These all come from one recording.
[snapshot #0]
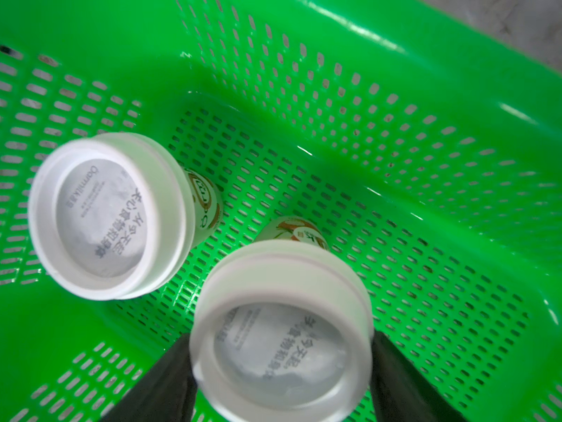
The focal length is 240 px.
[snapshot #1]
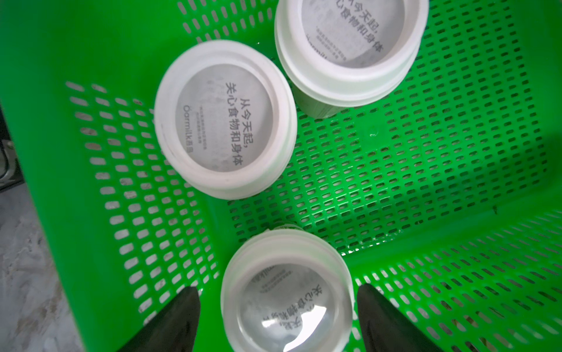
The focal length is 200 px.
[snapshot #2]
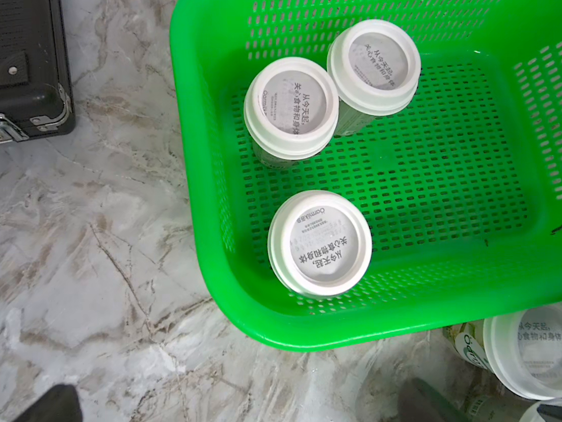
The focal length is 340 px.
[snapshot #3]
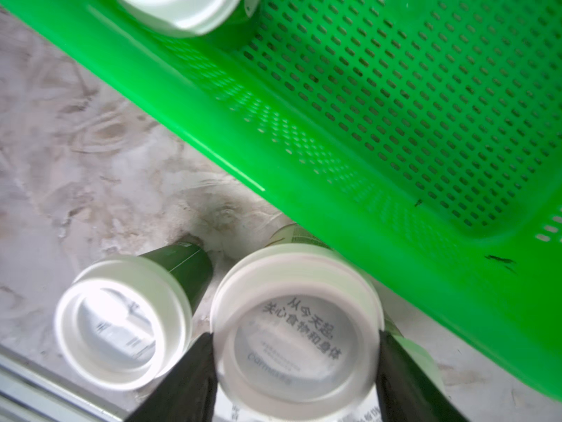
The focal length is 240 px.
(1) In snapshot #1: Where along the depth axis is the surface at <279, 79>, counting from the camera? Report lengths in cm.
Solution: 8.9 cm.
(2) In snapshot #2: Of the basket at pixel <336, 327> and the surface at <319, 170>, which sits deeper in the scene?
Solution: The surface at <319, 170>.
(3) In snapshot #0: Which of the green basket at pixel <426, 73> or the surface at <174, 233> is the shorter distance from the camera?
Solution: The green basket at pixel <426, 73>.
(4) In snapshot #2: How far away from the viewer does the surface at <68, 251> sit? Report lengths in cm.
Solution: 27.3 cm.
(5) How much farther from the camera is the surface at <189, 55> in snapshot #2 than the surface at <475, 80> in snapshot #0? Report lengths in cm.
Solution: 16.0 cm.
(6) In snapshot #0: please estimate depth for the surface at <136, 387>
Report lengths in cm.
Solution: 6.6 cm.
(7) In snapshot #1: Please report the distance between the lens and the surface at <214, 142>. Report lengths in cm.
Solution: 9.3 cm.
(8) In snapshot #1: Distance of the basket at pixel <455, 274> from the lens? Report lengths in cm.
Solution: 13.5 cm.
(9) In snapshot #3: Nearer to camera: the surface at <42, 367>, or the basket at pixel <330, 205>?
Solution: The basket at pixel <330, 205>.
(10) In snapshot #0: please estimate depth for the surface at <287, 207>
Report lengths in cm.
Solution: 16.9 cm.
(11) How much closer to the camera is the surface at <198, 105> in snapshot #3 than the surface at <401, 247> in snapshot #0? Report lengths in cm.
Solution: 7.1 cm.
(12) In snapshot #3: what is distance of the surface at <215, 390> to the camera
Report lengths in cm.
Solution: 9.3 cm.
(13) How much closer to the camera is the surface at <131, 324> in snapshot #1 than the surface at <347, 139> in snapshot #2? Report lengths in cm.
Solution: 24.6 cm.
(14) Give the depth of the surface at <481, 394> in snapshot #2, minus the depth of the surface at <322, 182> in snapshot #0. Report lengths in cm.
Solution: 16.5 cm.
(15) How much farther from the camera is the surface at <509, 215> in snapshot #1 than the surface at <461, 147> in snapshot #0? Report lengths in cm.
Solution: 7.6 cm.
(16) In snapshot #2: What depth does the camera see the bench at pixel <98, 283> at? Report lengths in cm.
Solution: 27.4 cm.
